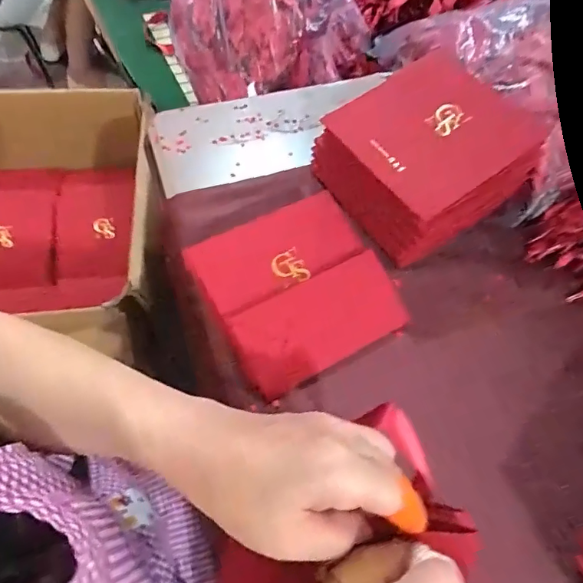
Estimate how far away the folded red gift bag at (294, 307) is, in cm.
39.5
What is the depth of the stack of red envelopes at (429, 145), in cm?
43.2
